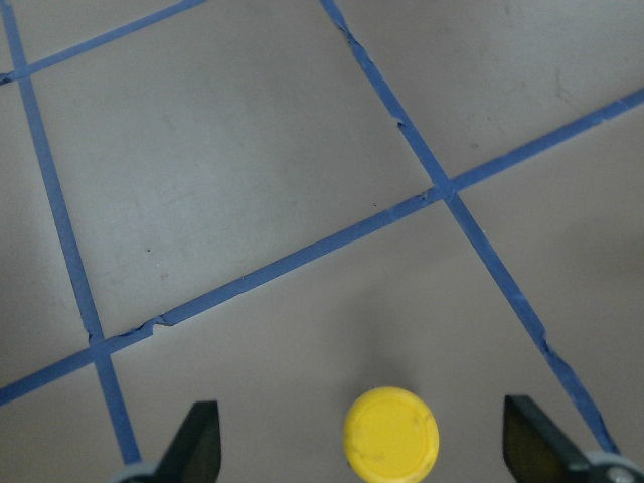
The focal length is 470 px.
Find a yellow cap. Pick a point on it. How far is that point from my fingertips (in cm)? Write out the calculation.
Where the fingertips would meet: pixel (358, 410), depth ≈ 16.0 cm
Yellow cap: pixel (389, 425), depth ≈ 19.2 cm
Forward = object depth − fingertip depth = 19.2 − 16.0 = 3.2 cm
Right of the fingertips ≈ 1.5 cm
Down from the fingertips ≈ 1.8 cm
Distance = √(forward² + right² + down²) = √(3.2² + 1.5² + 1.8²) = 4.0 cm
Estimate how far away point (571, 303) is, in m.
0.272
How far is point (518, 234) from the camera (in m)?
0.289
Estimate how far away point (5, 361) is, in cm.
29.1
